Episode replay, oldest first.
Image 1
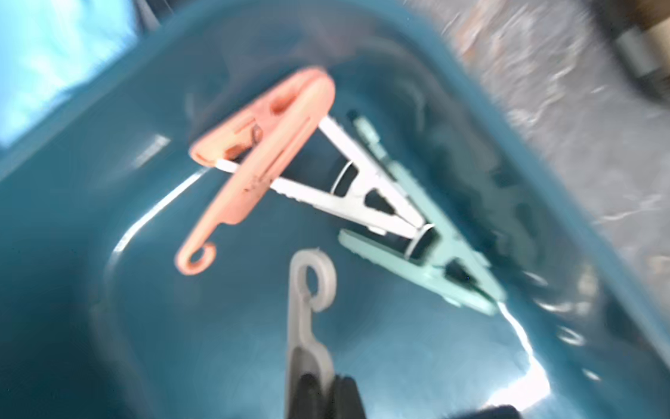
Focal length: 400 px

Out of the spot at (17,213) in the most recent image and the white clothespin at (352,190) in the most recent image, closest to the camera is the spot at (17,213) in the most recent image.
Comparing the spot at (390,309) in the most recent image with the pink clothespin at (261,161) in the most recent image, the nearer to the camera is the pink clothespin at (261,161) in the most recent image.
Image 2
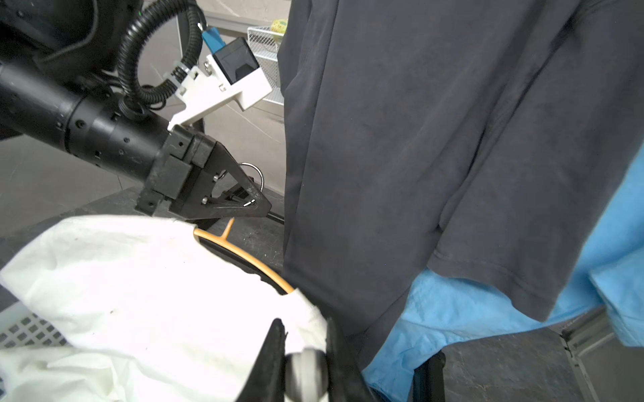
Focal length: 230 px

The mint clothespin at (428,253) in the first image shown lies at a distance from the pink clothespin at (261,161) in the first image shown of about 6.8 cm.
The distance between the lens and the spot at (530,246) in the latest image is 17.9 cm.
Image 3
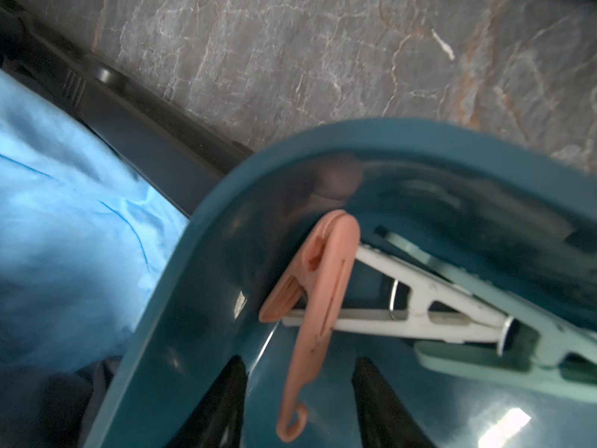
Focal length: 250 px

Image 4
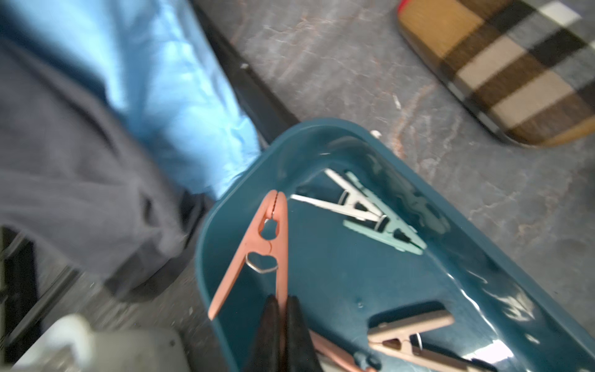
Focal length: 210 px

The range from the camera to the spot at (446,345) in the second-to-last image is 9.0 cm.
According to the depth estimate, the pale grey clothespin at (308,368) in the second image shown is 6.6 cm from the camera.
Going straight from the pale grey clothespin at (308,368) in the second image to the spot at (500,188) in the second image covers 21.1 cm.
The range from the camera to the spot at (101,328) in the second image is 23.6 cm.
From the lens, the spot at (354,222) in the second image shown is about 33.9 cm away.
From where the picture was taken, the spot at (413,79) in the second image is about 23.9 cm away.
